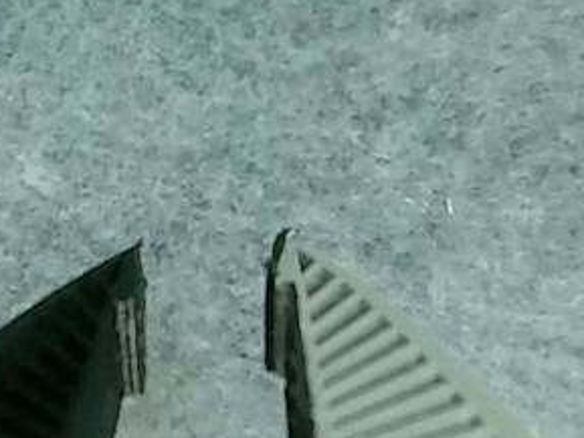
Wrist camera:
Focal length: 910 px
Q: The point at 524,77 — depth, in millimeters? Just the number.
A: 147
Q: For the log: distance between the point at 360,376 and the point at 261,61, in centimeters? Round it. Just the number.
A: 6
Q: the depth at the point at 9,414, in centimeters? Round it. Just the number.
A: 10
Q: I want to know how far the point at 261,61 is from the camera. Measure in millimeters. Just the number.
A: 142
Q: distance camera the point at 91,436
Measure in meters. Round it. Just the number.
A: 0.11
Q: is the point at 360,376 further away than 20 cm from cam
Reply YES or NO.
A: NO
